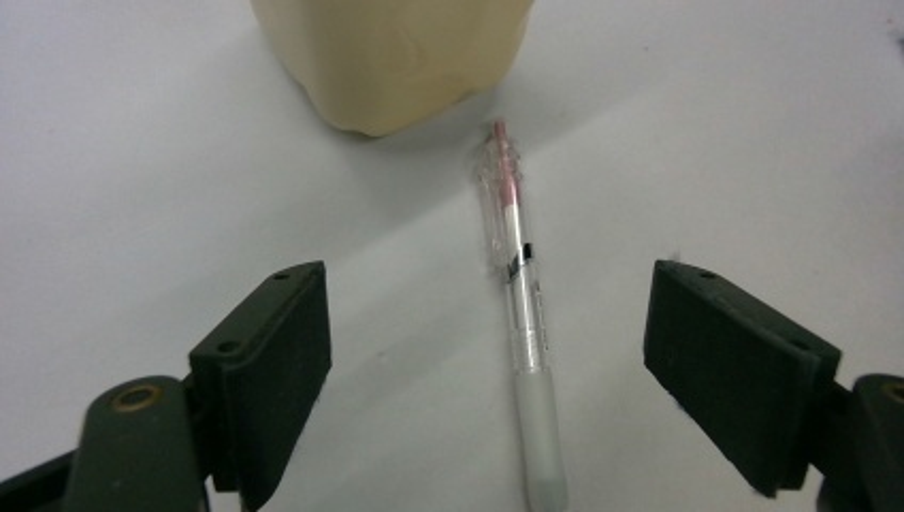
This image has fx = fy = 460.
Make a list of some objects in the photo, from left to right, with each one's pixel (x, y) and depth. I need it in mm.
beige plastic container: [369, 67], 132 mm
clear plastic pen: [499, 176], 182 mm

